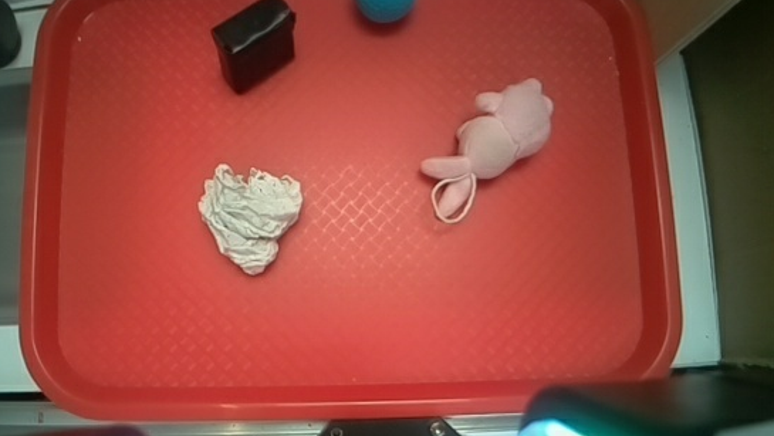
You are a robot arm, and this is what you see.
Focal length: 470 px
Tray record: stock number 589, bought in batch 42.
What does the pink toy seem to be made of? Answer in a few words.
soft plush fabric

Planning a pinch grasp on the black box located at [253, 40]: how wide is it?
2.0 inches

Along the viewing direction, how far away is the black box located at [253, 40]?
10.4 inches

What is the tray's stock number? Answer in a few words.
589

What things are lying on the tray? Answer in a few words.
black box, blue ball, pink soft toy, crumpled white item

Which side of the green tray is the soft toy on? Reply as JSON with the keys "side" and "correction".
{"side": "right", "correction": "The tray is red, not green."}

